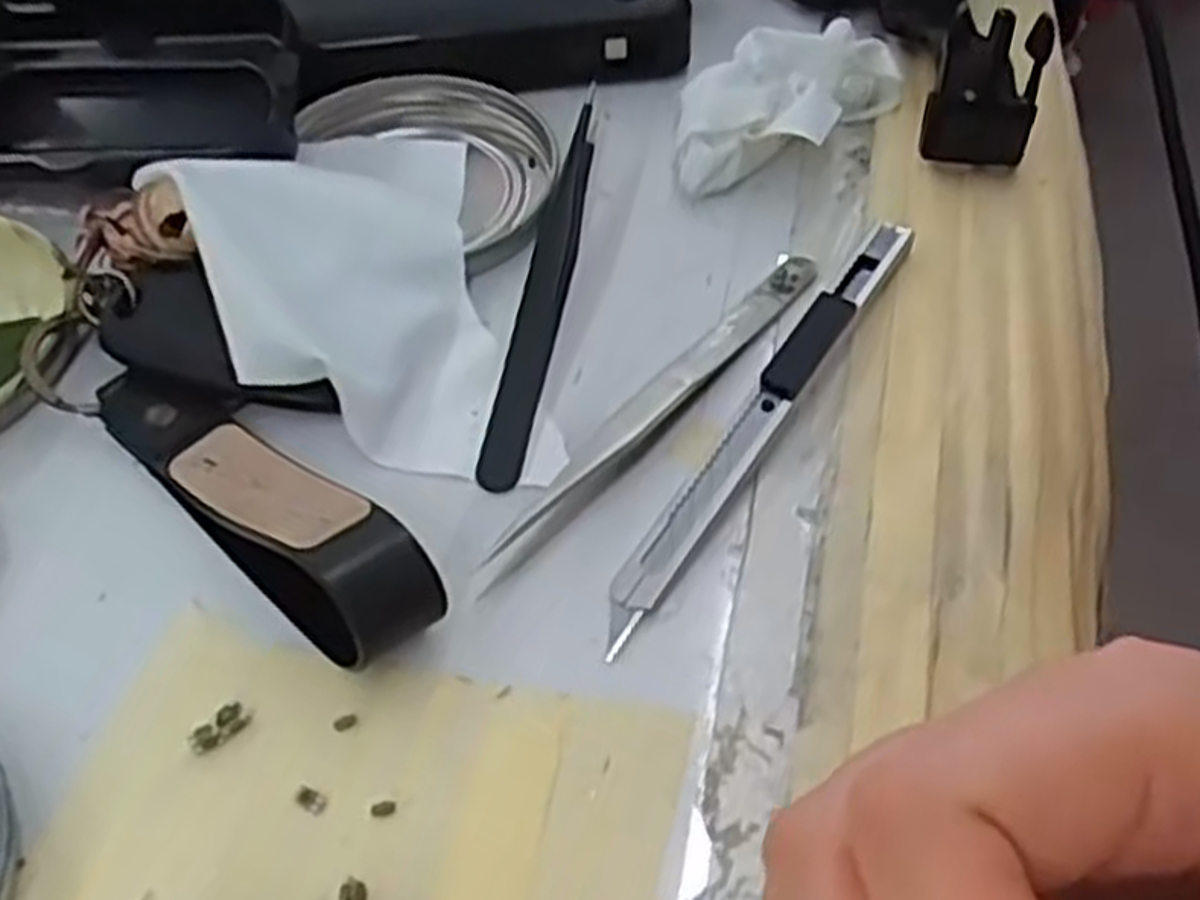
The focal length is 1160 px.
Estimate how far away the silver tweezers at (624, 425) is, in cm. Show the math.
Opposite edges: (472, 578), (812, 259)
Actual size parallel to the image plane ≈ 11.2 cm
Size in the image = √((812 − 472)² + (578 − 259)²) = 466 px
Distance = focal length × actual size / size in the image = 1160 × 11.2 / 466 = 27.9 cm
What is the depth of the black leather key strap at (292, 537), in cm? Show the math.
Opposite edges: (124, 371), (399, 644)
Actual size parallel to the image plane ≈ 8.2 cm
Size in the image = √((399 − 124)² + (644 − 371)²) = 387 px
Distance = focal length × actual size / size in the image = 1160 × 8.2 / 387 = 24.6 cm
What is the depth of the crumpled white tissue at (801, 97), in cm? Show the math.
Opposite edges: (673, 171), (898, 62)
Actual size parallel to the image plane ≈ 7.3 cm
Size in the image = √((898 − 673)² + (171 − 62)²) = 250 px
Distance = focal length × actual size / size in the image = 1160 × 7.3 / 250 = 33.9 cm
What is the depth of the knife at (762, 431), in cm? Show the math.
Opposite edges: (897, 224), (609, 630)
Actual size parallel to the image plane ≈ 11.8 cm
Size in the image = √((897 − 609)² + (630 − 224)²) = 498 px
Distance = focal length × actual size / size in the image = 1160 × 11.8 / 498 = 27.5 cm
